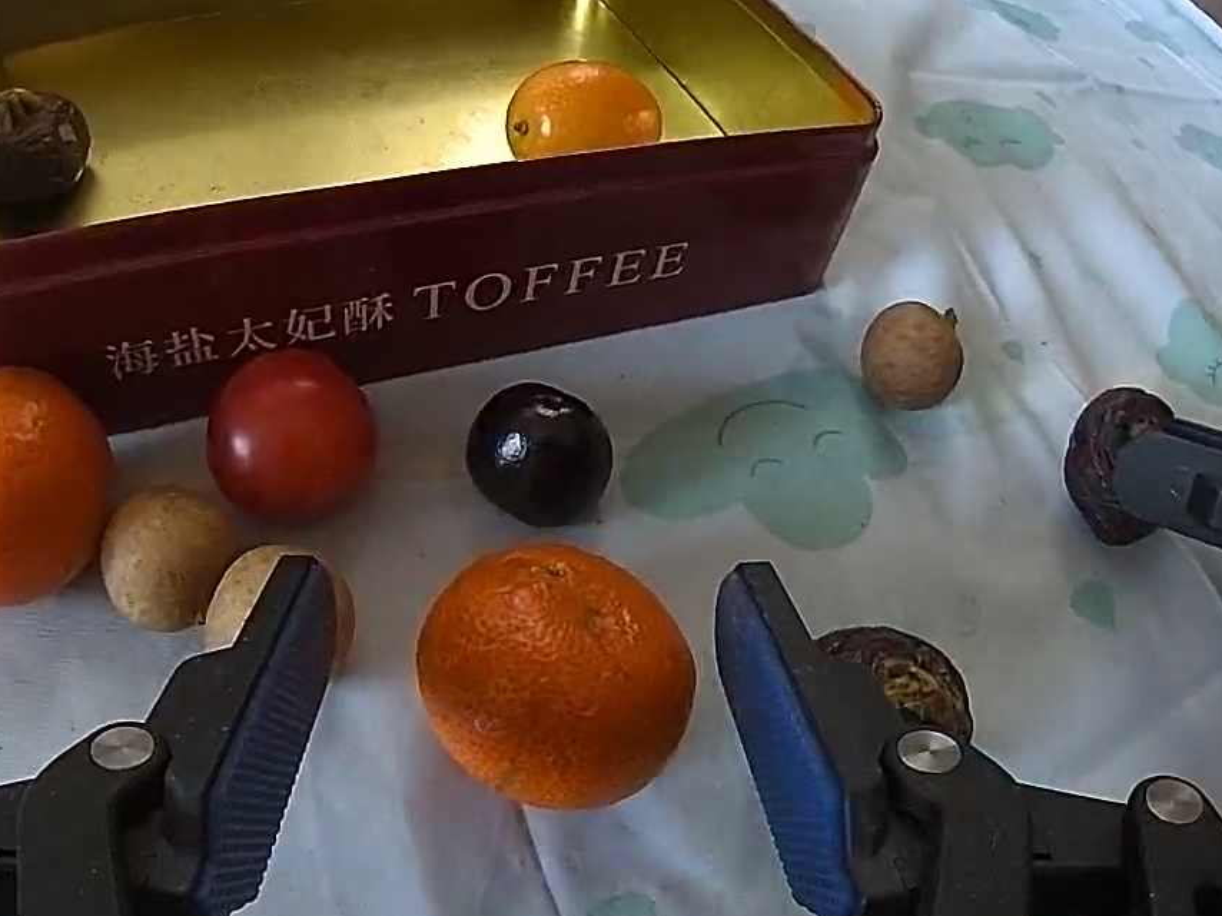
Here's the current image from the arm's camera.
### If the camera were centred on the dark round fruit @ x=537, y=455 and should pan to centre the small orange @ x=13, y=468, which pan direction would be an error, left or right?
right

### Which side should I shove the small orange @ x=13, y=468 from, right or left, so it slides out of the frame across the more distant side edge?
left

